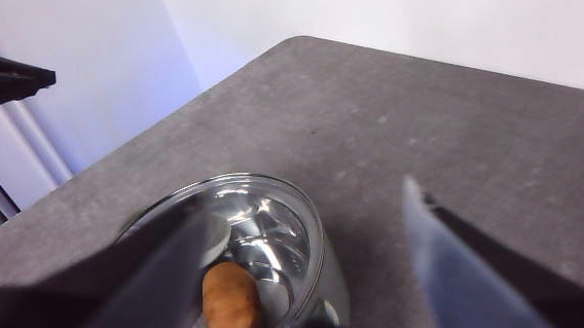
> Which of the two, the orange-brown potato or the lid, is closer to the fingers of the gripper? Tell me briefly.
The orange-brown potato is nearer.
